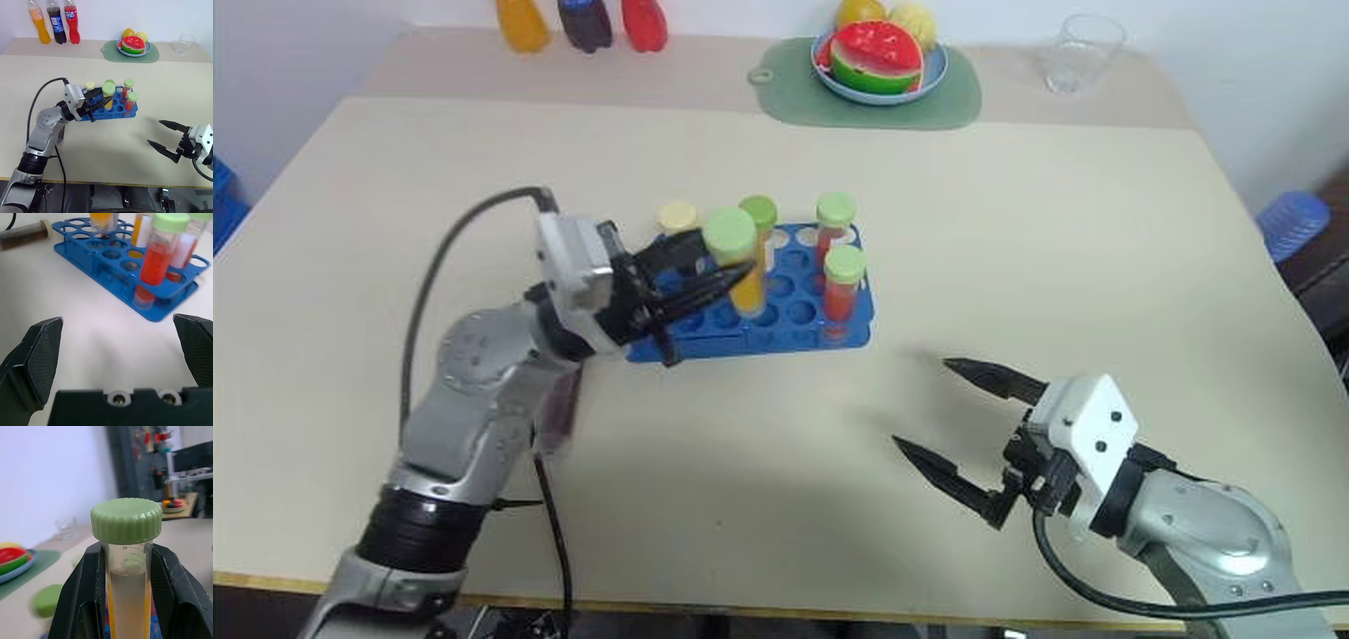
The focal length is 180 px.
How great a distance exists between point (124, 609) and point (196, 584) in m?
0.05

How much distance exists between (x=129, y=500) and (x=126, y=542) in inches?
1.12

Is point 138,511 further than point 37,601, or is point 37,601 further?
point 37,601

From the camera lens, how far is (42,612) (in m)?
0.15

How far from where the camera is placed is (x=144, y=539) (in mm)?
72

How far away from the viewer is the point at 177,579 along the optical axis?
0.210 ft

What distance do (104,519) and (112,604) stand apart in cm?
5.4

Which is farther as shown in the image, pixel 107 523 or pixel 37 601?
pixel 37 601

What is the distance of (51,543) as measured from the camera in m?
0.71

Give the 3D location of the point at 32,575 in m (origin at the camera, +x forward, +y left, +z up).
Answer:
(0.468, 0.197, -0.114)

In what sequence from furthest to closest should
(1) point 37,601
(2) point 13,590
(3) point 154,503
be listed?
(2) point 13,590 → (1) point 37,601 → (3) point 154,503

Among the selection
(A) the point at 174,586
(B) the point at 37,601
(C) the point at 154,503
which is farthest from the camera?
(B) the point at 37,601

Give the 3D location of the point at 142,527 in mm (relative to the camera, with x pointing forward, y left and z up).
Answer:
(70, -14, 2)

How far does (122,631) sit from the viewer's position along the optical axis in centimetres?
10.4

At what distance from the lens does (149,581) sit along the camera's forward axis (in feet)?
0.30

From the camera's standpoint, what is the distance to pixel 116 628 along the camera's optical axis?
4.17 inches

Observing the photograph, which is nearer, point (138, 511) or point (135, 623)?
point (138, 511)

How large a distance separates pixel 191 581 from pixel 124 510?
38mm

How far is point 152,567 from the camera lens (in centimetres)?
8.7

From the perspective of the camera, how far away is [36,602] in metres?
0.15

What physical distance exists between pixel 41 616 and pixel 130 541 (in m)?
0.13

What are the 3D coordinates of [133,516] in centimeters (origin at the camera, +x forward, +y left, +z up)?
(7.0, -1.1, 0.6)

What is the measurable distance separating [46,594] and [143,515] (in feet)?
0.42
